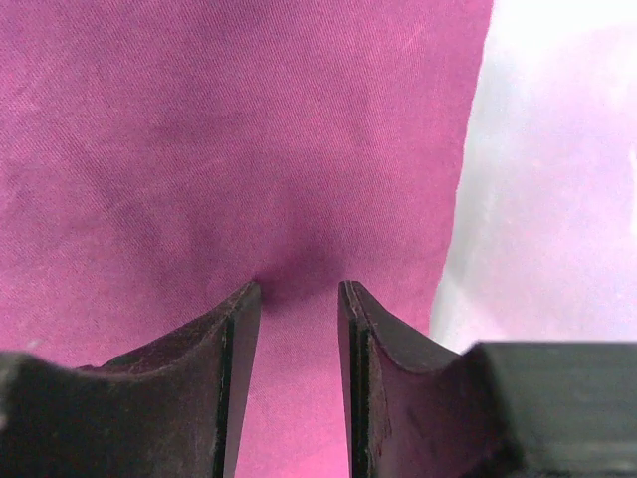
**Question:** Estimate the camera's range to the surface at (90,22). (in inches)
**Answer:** The surface at (90,22) has a depth from the camera of 4.0 inches.

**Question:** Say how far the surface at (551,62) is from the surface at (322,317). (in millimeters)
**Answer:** The vector from the surface at (551,62) to the surface at (322,317) has a length of 128 millimeters.

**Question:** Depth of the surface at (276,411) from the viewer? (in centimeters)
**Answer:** In this image, the depth of the surface at (276,411) is roughly 17.6 centimeters.

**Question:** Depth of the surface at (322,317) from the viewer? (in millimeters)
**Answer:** Relative to the camera, the surface at (322,317) sits at a depth of 164 millimeters.

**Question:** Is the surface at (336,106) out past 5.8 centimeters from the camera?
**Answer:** yes

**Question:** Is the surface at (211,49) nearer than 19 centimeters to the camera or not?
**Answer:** yes

